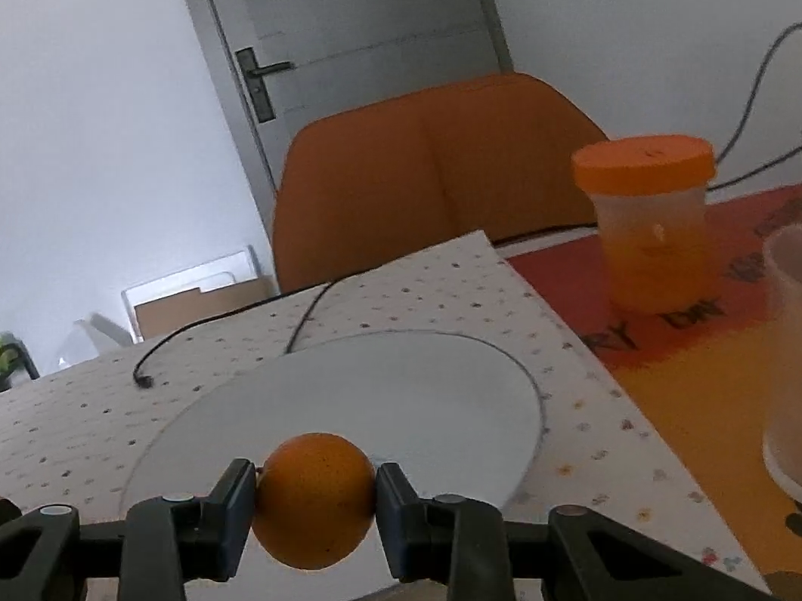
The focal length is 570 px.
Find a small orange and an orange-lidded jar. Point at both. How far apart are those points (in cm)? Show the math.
Small orange: at (317, 481), depth ≈ 12.3 cm
Orange-lidded jar: at (644, 185), depth ≈ 28.1 cm
Offset across the image ≈ 22.4 cm
Depth offset = 28.1 - 12.3 = 15.8 cm
Distance = √(offset across the image² + depth offset²) = √(22.4² + 15.8²) = 27.4 cm
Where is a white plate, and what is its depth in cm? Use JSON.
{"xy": [443, 406], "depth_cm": 28.5}
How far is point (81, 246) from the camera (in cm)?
169.4
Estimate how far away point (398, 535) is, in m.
0.098
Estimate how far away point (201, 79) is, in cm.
150.8
